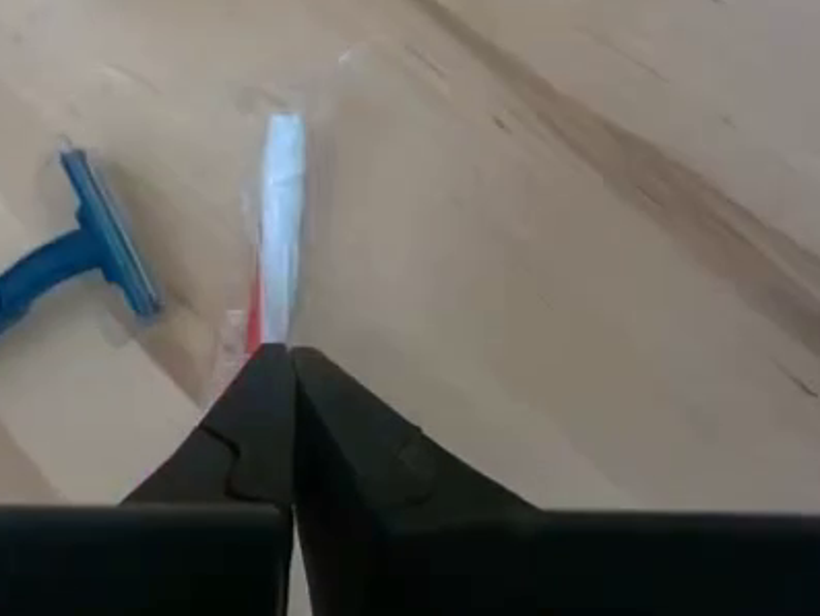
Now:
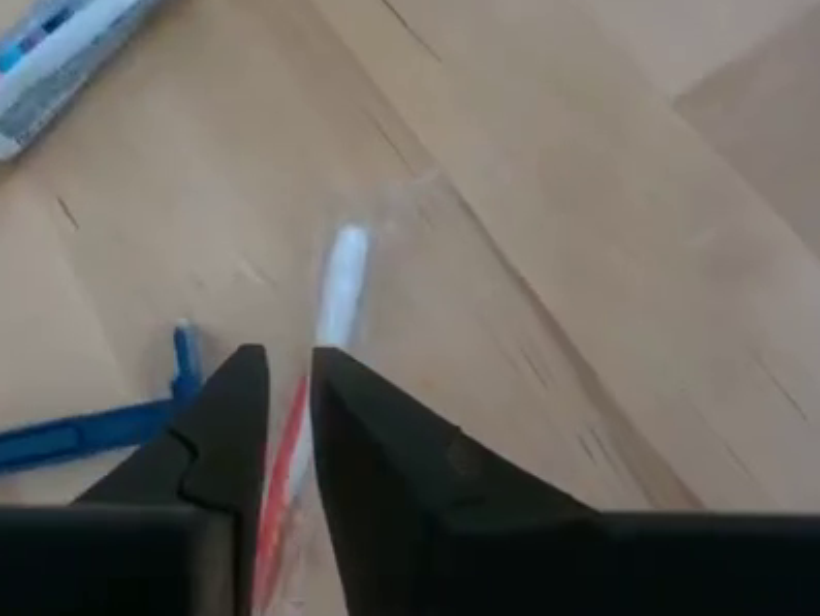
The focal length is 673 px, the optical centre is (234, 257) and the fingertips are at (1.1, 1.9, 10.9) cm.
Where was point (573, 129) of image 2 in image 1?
out of view
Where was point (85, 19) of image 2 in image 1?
out of view
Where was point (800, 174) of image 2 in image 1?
out of view
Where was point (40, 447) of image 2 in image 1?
out of view
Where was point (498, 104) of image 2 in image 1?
out of view
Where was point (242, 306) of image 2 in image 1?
[124, 118]
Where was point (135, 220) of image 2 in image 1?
out of view
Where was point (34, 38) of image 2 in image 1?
out of view
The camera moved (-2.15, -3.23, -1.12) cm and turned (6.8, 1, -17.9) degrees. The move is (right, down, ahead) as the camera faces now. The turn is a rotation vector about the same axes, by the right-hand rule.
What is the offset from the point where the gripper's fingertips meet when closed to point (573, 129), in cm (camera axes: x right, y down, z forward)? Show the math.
Same point in image 1: out of view, so can't triangulate
Depth by eye ≈ 14.7 cm
Right of the camera = (x - centre x) × depth / focal length = (573 - 234) × 14.7 / 673 = 7.4 cm
Down from the camera = (y - centre y) × depth / focal length = (129 - 257) × 14.7 / 673 = -2.8 cm
From the fingertips = (right, down, depth) - fingertips = (7.4, -2.8, 14.7) - (1.1, 1.9, 10.9) = (6.3, -4.7, 3.8) cm
Would closing now pinch that exact spot? no
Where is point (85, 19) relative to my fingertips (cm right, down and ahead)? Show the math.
Same point in image 1: out of view, so can't triangulate
Depth by eye ≈ 17.5 cm
Right of the camera = (x - centre x) × depth / focal length = (85 - 234) × 17.5 / 673 = -3.9 cm
Down from the camera = (y - centre y) × depth / focal length = (19 - 257) × 17.5 / 673 = -6.2 cm
From the fingertips = (right, down, depth) - fingertips = (-3.9, -6.2, 17.5) - (1.1, 1.9, 10.9) = (-5.0, -8.1, 6.6) cm
Would closing now pinch that exact spot? no
